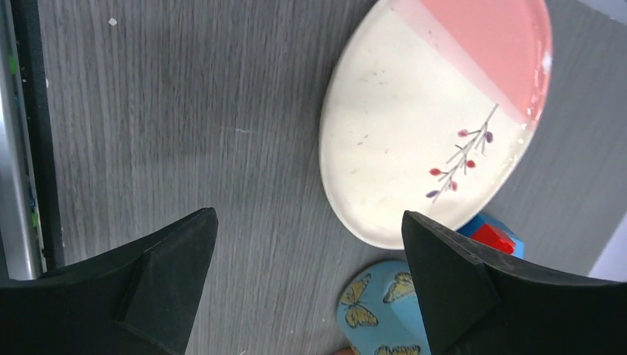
Prompt: How far is it, along the gripper's heading, from the fingertips to the large pink-and-cream plate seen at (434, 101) (centimeters)? Tell me briefly.
Response: Roughly 10.6 cm.

Prompt: lateral offset of the large pink-and-cream plate from the gripper fingers (centimeters)? Tell me briefly.
Response: Around 9.0 cm right.

